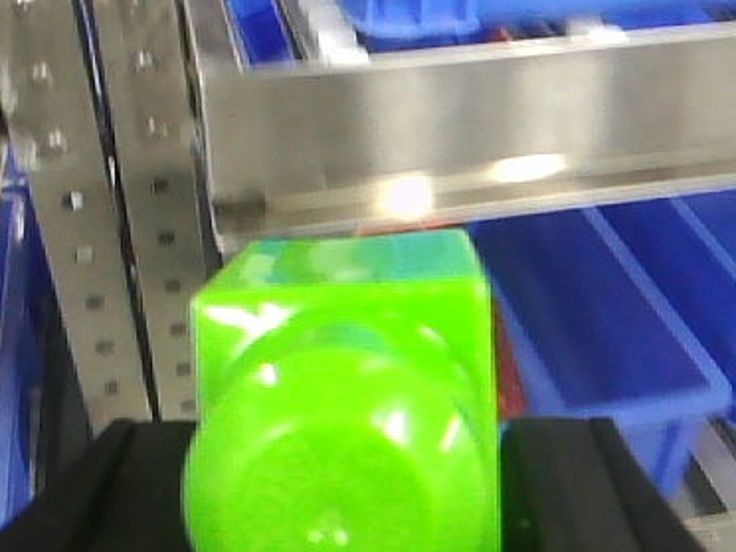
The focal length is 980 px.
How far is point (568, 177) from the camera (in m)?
0.55
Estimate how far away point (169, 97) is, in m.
0.59
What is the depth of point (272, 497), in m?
0.09
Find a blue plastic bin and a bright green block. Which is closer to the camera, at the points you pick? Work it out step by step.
Blue plastic bin: pixel (602, 349), depth: about 109.7 cm
Bright green block: pixel (343, 475), depth: about 8.6 cm
Depths: 8.6 < 109.7
Closer: bright green block
